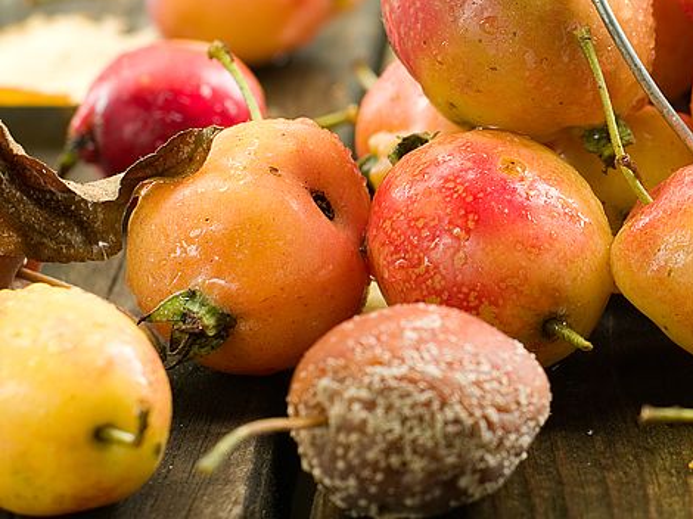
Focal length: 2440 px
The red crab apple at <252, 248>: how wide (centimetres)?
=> I'd put it at 3.7 centimetres.
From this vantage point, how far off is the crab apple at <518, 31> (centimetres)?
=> Roughly 33.7 centimetres from the viewpoint.
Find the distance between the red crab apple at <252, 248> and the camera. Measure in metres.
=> It's roughly 0.324 metres from the lens.
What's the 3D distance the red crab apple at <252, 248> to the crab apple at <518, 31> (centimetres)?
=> It comes to 4.7 centimetres.
